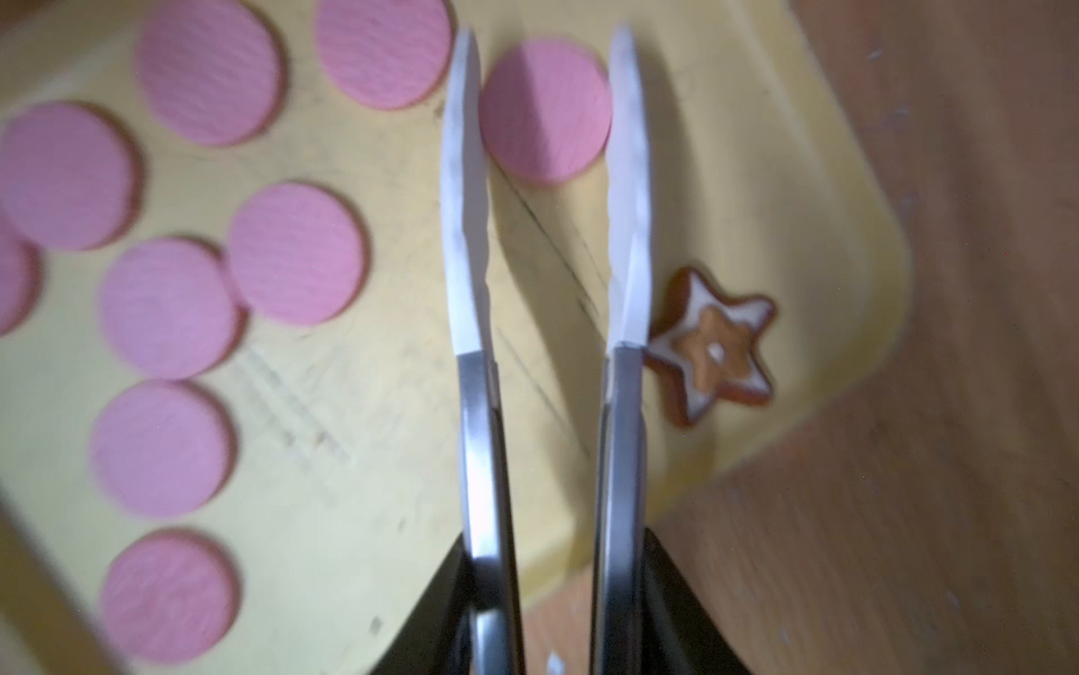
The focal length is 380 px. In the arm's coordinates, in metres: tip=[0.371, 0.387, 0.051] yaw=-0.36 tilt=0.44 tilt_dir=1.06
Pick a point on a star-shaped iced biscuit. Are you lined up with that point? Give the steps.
Star-shaped iced biscuit: pixel (702, 357)
Going straight down, the gripper lands at: (540, 484)
Error right in the picture ≈ 0.050 m
Error up in the picture ≈ 0.043 m
Picture right, in the arm's axes = (cos(yaw), sin(yaw)) = (cos(-0.36), sin(-0.36)) = (0.936, -0.352)
Picture up, in the arm's axes = (-sin(yaw), cos(yaw)) = (0.352, 0.936)
Move = error right · picture right + error up · picture up = 0.050 · (0.936, -0.352) + 0.043 · (0.352, 0.936) = (0.062, 0.023) m
New position = tip + move = (0.371, 0.387) + (0.062, 0.023) = (0.433, 0.410) m
Distance to move = √(0.062² + 0.023²) = 0.066 m
Lined up (within 0.02 m)? 0.066 ≥ 0.02, so no
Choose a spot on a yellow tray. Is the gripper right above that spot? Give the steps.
Yellow tray: pixel (335, 514)
Going straight down, the gripper lands at: (540, 484)
Error right in the picture ≈ -0.071 m
Error up in the picture ≈ -0.010 m
Picture right, in the arm's axes = (cos(yaw), sin(yaw)) = (cos(-0.36), sin(-0.36)) = (0.936, -0.352)
Picture up, in the arm's axes = (-sin(yaw), cos(yaw)) = (0.352, 0.936)
Move = error right · picture right + error up · picture up = -0.071 · (0.936, -0.352) + (-0.010) · (0.352, 0.936) = (-0.070, 0.016) m
New position = tip + move = (0.371, 0.387) + (-0.070, 0.016) = (0.301, 0.403) m
Distance to move = √((-0.070)² + 0.016²) = 0.072 m
Lined up (within 0.02 m)? 0.072 ≥ 0.02, so no
